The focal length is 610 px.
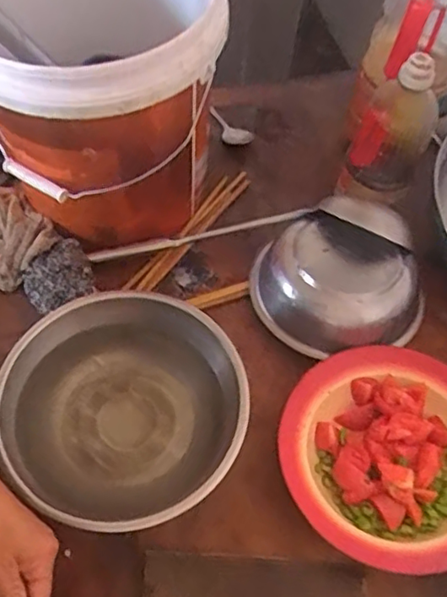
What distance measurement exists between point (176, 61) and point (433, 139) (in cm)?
29.9

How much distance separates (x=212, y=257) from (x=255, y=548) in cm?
33.7

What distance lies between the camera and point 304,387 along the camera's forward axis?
2.001 feet

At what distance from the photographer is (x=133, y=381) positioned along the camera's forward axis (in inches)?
24.82

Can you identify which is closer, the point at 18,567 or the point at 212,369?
the point at 18,567

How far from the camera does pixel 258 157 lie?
833mm

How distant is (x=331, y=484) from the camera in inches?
22.83

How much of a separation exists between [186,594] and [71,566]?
113mm

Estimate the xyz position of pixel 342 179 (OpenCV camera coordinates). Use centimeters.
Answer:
(14.3, -14.1, 75.5)

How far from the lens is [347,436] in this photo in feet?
1.987

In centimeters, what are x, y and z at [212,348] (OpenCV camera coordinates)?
(-1.2, 5.1, 61.2)

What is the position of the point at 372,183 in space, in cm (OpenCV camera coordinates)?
(16.1, -12.2, 67.8)

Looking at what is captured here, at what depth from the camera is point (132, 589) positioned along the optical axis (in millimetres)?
538

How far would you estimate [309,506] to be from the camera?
55.3 centimetres

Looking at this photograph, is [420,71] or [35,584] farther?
[420,71]

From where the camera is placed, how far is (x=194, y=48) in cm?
55.7

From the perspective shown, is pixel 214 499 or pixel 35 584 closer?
pixel 35 584

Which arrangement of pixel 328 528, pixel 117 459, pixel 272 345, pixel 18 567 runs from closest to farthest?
pixel 18 567, pixel 328 528, pixel 117 459, pixel 272 345

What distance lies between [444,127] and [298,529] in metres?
0.441

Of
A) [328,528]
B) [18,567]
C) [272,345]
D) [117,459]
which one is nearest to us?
[18,567]

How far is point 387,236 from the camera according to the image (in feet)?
2.037

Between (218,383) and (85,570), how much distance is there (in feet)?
0.715
